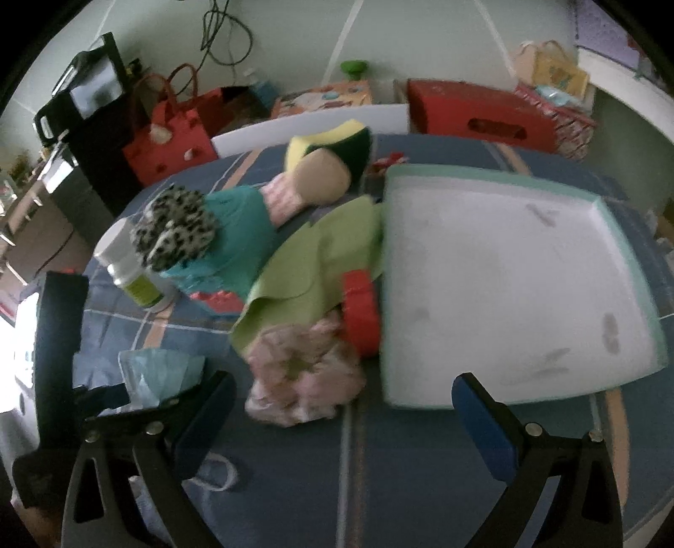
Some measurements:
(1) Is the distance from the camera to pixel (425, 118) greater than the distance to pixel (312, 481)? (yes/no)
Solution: yes
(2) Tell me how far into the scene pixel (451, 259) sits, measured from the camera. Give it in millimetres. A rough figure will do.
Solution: 205 mm
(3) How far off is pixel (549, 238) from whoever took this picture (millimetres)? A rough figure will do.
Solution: 201 mm
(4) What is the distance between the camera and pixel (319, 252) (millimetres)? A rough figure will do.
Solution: 185 mm
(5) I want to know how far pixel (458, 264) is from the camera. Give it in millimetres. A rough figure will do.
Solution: 201 mm
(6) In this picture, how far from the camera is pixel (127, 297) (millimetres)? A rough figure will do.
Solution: 257 mm
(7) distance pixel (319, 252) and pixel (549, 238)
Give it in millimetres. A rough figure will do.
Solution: 235 mm
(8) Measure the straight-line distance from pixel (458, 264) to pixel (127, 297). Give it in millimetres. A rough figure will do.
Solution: 386 mm
